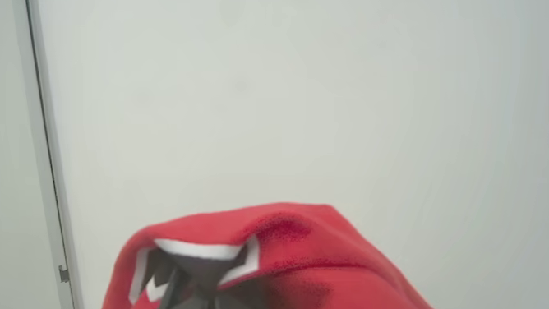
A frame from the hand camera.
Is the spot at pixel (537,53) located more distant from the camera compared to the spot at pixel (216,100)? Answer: no
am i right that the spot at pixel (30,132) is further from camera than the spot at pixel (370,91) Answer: yes
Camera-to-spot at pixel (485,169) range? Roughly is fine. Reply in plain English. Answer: Close to 20 inches.
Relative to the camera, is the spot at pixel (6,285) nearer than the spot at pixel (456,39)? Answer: no
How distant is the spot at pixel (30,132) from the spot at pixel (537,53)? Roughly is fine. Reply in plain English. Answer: Roughly 28 inches.
